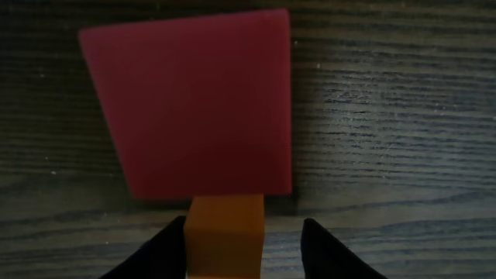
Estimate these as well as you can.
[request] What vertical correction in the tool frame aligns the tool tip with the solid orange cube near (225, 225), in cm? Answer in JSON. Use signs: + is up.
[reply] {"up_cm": 1.3}
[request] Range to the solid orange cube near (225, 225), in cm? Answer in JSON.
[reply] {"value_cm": 8.2}
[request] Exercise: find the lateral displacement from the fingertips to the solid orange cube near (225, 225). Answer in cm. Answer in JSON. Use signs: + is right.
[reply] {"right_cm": -0.5}
